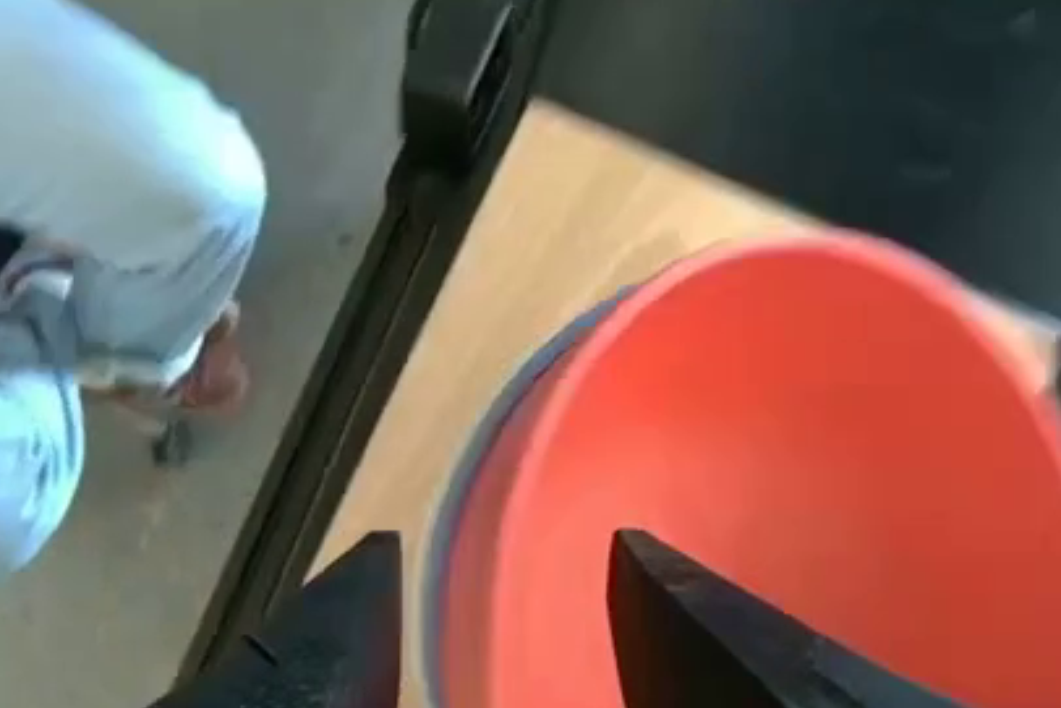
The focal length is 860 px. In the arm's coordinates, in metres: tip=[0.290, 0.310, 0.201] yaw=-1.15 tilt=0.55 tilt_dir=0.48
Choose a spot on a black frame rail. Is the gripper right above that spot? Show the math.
Black frame rail: at (395, 306)
Where the gripper would land: (497, 594)
Error right in the image ~ -0.037 m
Error up in the image ~ 0.104 m
Image right, in the arm's axes = (cos(yaw), sin(yaw)) = (cos(-1.15), sin(-1.15)) = (0.408, -0.913)
Image up, in the arm's axes = (-sin(yaw), cos(yaw)) = (0.913, 0.408)
Move = error right * image right + error up * image up = -0.037 * (0.408, -0.913) + 0.104 * (0.913, 0.408) = (0.080, 0.076) m
New position = tip + move = (0.290, 0.310) + (0.080, 0.076) = (0.370, 0.386) m
Length of the move = sqrt(0.080**2 + 0.076**2) = 0.110 m
Lined up (within 0.02 m)? 0.110 >= 0.02, so no
